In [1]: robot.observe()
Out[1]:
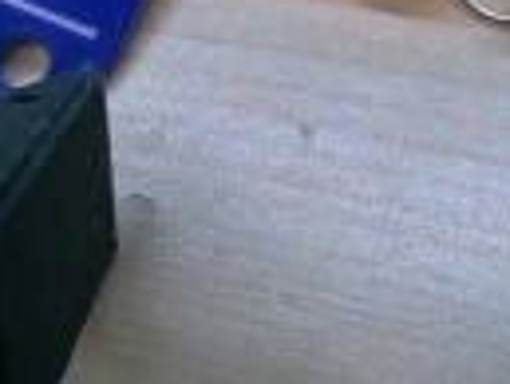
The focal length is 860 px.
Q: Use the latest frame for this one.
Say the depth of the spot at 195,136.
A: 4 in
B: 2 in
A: A
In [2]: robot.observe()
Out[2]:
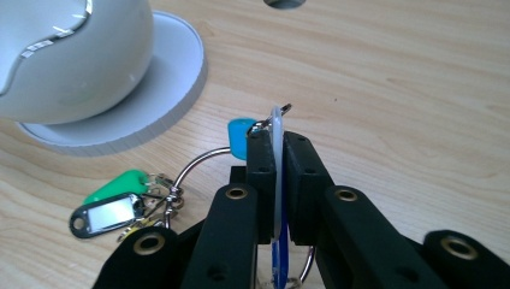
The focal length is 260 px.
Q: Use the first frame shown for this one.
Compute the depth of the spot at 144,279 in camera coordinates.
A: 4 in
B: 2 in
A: A
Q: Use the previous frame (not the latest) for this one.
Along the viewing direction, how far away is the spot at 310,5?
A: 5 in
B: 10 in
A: A
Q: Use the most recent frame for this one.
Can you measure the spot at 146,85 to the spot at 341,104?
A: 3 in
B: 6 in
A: B
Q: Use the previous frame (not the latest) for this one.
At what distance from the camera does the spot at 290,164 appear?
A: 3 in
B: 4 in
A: B
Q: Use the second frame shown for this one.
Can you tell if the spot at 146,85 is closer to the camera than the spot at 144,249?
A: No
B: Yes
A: A
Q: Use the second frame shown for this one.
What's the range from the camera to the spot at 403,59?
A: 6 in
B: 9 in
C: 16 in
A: B
